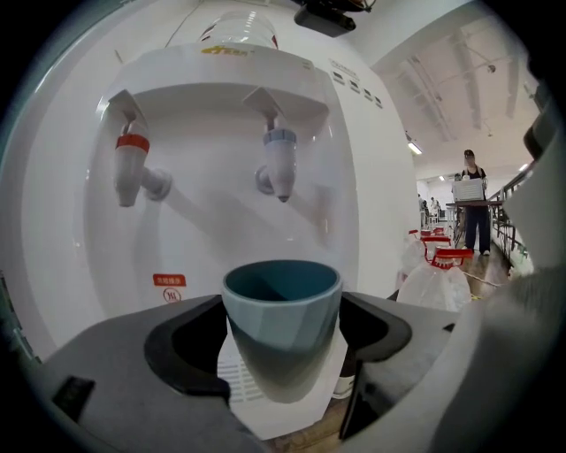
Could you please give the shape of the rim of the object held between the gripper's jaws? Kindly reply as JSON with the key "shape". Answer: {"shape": "round"}
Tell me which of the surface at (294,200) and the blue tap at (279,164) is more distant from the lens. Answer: the surface at (294,200)
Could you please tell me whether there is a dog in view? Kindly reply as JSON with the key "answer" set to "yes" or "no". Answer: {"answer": "no"}
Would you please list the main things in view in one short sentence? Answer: I can see a white water dispenser with two taps, a blue-green cup held by a gripper, white bags with red tops, and a person in the background.
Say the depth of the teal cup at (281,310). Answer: ~5.4 centimeters
